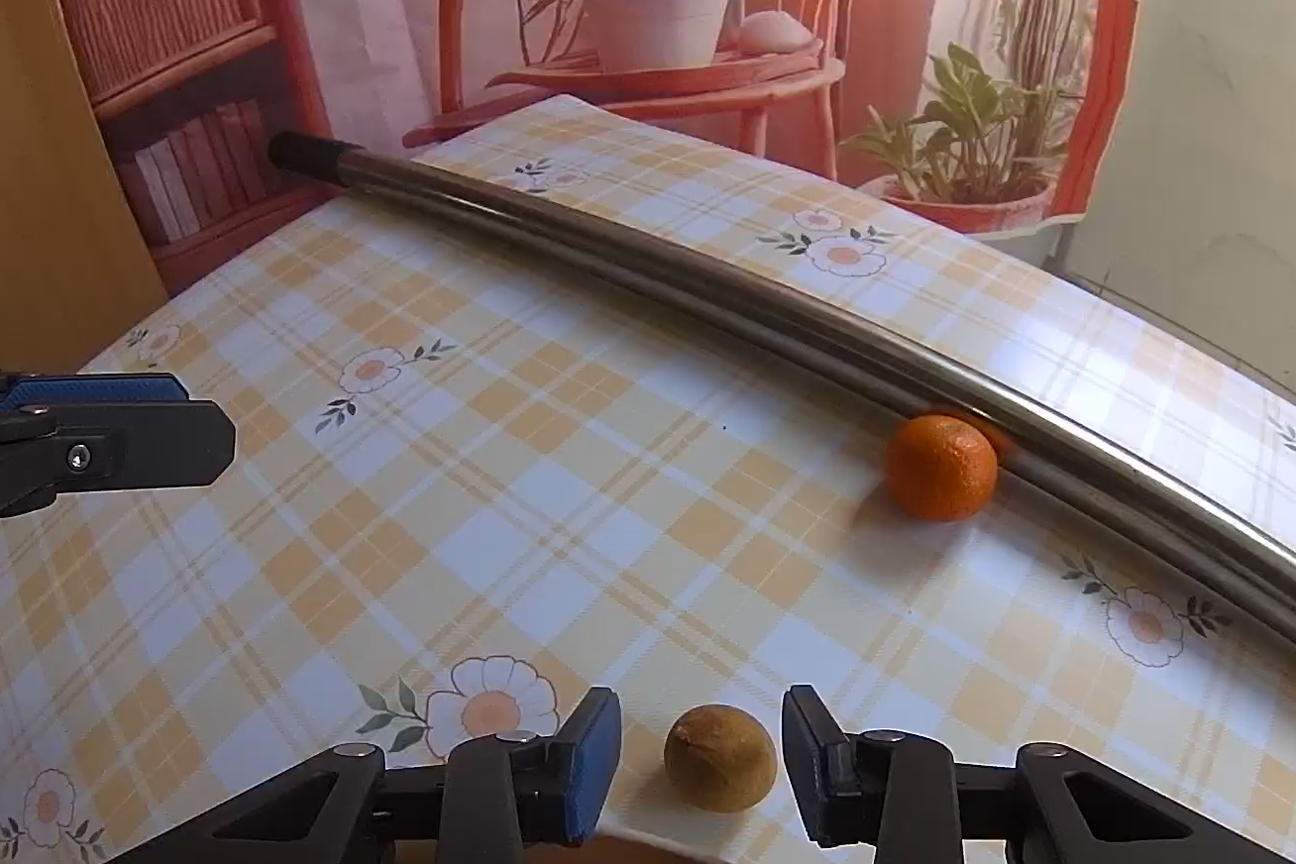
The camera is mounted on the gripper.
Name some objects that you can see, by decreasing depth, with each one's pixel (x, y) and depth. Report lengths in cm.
- orange fruit: [938, 467]; 22.5 cm
- brown round fruit: [719, 758]; 16.8 cm

